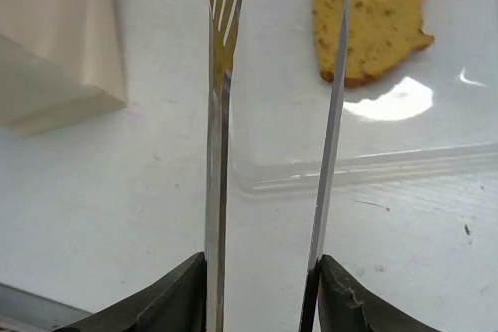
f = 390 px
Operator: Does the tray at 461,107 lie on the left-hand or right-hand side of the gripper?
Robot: From what I can see, right.
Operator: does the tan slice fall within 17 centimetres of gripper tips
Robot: No
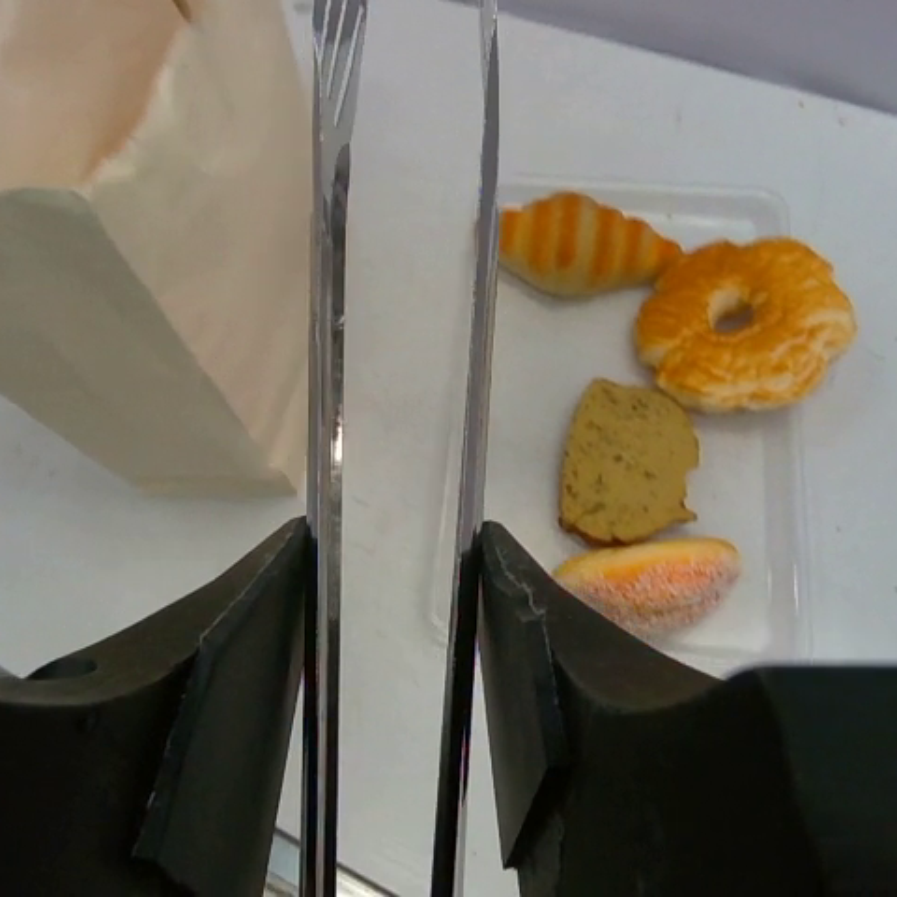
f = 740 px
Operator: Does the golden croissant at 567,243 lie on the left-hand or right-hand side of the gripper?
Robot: From what I can see, right.
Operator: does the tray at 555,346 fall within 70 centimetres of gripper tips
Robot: Yes
